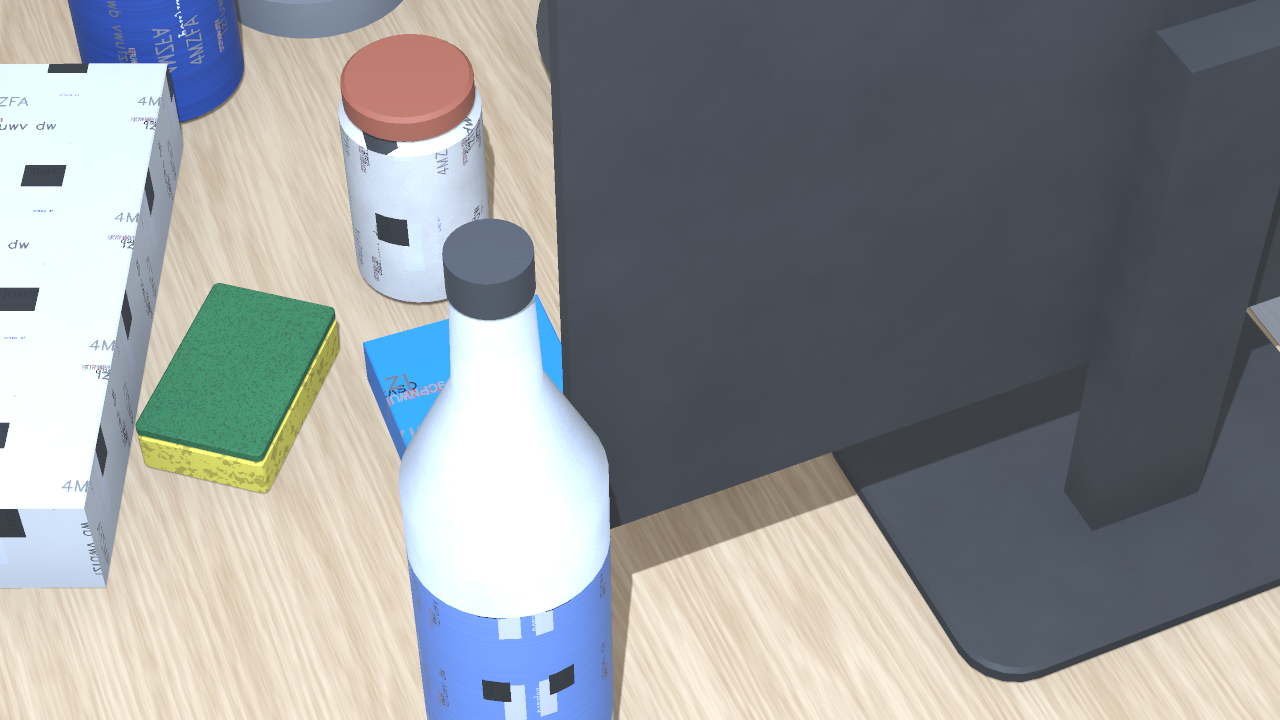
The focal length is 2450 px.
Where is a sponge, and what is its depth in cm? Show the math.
Position in the image: (239, 387)
Edge pixels: (192, 476), (282, 296)
Apparent size = √((282 - 192)² + (476 - 296)²) = 201 px
Real size ≈ 9.9 cm
Depth = focal length · real size / apparent size = 2450 · 9.9 / 201 = 120.7 cm
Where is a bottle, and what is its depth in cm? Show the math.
Position in the image: (506, 510)
Edge pixels: (399, 473), (608, 468)
Apparent size = √((608 - 399)² + (473 - 468)²) = 209 px
Real size ≈ 7.5 cm
Depth = focal length · real size / apparent size = 2450 · 7.5 / 209 = 87.9 cm
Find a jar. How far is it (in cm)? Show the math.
Position in the image: (411, 159)
Edge pixels: (404, 34), (423, 301)
Apparent size = √((423 - 404)² + (301 - 34)²) = 268 px
Real size ≈ 13.1 cm
Depth = focal length · real size / apparent size = 2450 · 13.1 / 268 = 119.8 cm
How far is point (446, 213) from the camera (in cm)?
114.9
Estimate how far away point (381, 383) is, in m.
1.125
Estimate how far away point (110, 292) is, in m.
1.122
